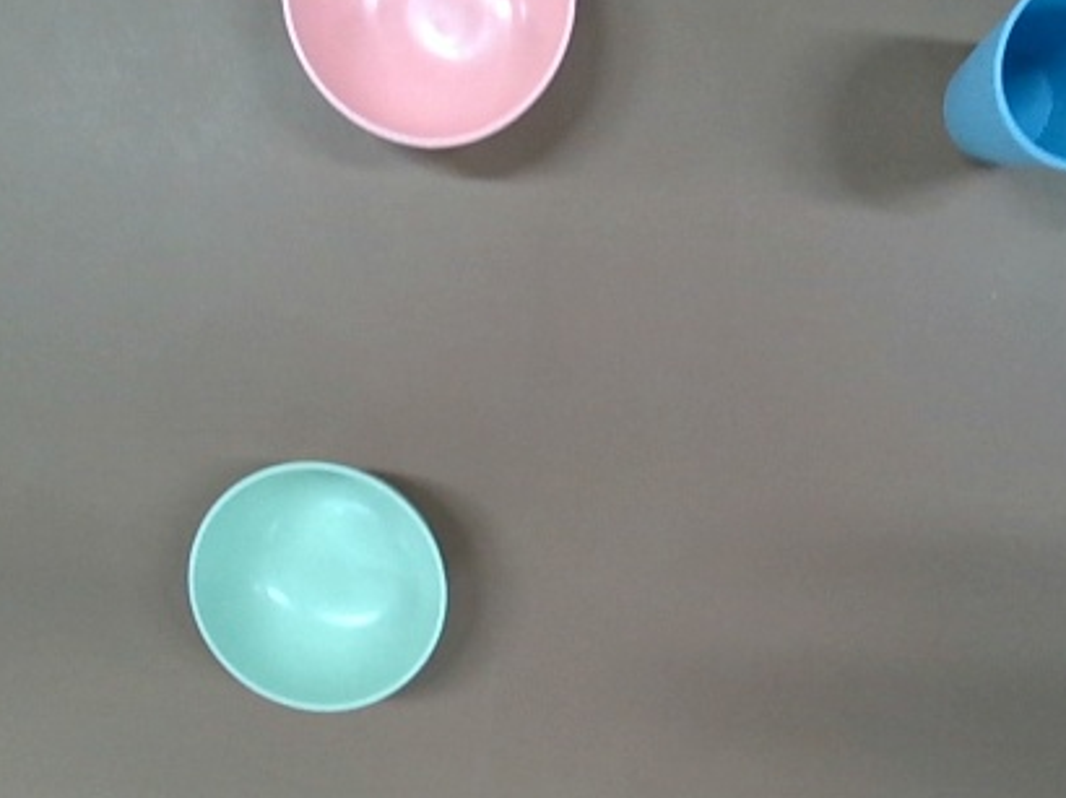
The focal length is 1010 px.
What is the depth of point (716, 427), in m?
0.55
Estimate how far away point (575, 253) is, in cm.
53.5
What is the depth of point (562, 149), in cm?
52.3
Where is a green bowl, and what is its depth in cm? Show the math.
Position in the image: (318, 583)
Edge pixels: (191, 587), (445, 587)
Apparent size = 445 − 191 = 254 px
True size ≈ 13.3 cm
Depth = focal length × true size / apparent size = 1010 × 13.3 / 254 = 52.9 cm
